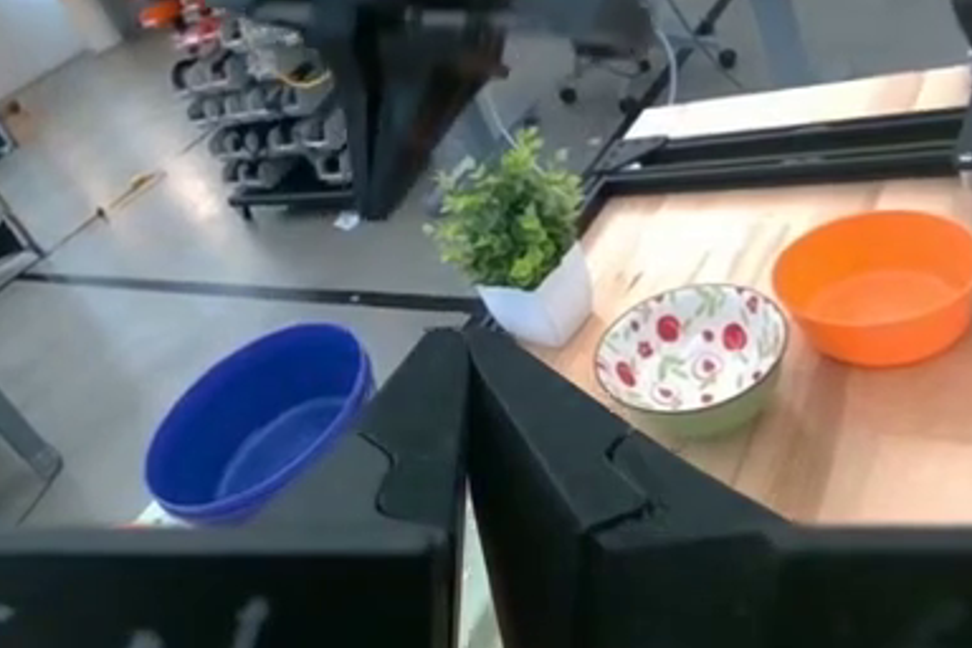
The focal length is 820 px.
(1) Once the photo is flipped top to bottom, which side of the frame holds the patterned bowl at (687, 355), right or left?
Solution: right
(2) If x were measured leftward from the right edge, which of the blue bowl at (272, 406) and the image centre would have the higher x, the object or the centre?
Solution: the object
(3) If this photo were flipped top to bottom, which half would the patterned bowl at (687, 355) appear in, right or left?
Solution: right
